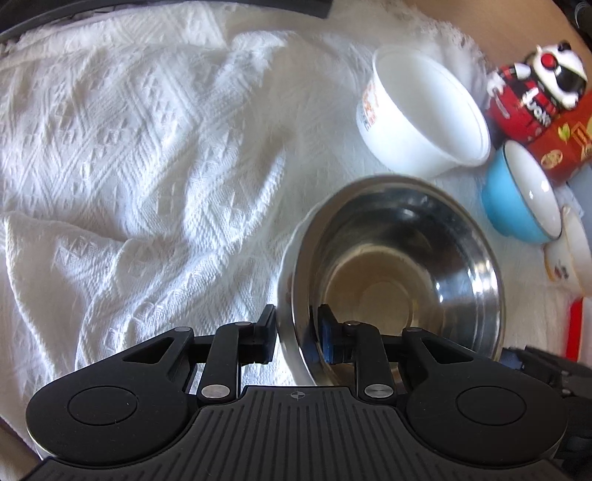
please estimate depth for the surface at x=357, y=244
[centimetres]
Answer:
Around 18cm.
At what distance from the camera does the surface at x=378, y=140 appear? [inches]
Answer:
About 9in from the camera.
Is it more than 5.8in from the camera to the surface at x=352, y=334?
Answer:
no
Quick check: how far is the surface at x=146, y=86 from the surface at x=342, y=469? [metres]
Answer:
I get 0.26m.
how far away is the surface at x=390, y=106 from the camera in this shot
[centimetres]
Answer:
The depth is 19cm.
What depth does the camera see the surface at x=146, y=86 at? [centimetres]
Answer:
It's 18cm away.
